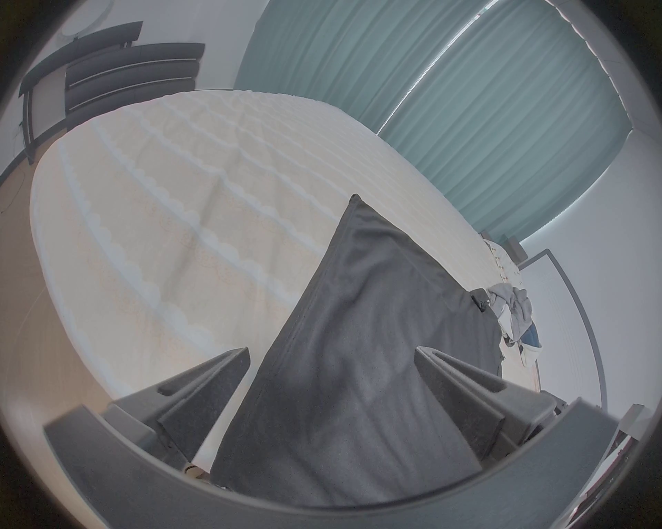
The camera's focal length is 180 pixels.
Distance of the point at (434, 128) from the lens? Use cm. roughly 105.7 centimeters
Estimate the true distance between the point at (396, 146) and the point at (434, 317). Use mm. roughly 1515 millimeters
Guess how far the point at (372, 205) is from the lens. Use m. roughly 0.357 meters
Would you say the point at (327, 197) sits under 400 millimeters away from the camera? yes
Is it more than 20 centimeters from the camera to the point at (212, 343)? no
